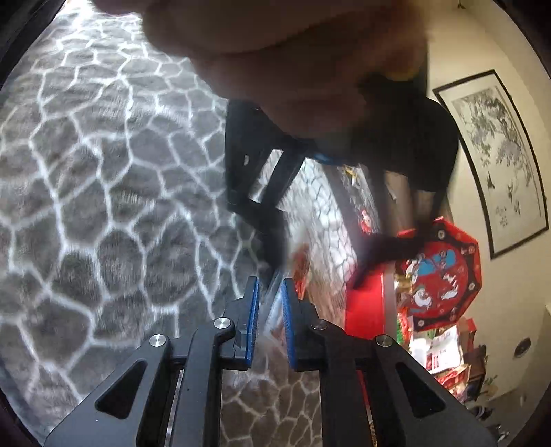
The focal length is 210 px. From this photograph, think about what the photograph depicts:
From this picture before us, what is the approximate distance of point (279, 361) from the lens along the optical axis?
0.441 ft

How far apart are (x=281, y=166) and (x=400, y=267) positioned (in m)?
0.395

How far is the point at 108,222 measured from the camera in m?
0.080

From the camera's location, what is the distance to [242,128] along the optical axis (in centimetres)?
11.0

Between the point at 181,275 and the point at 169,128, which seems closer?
the point at 181,275

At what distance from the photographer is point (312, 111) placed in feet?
0.174

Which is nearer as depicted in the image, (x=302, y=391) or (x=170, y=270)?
(x=170, y=270)

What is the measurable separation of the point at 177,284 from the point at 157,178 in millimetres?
62

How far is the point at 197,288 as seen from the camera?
0.109 m

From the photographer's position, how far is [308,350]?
66 mm

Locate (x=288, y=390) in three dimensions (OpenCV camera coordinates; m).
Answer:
(0.014, 0.126, 0.129)

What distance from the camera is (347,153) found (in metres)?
0.074

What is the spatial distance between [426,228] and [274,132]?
9.8 cm

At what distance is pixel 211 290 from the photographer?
0.116 meters

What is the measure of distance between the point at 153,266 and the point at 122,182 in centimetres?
4.8

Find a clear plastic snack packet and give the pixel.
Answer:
[276, 303]

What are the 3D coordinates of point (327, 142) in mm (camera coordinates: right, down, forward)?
(20, -31, 69)

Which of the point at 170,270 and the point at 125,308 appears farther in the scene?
the point at 170,270
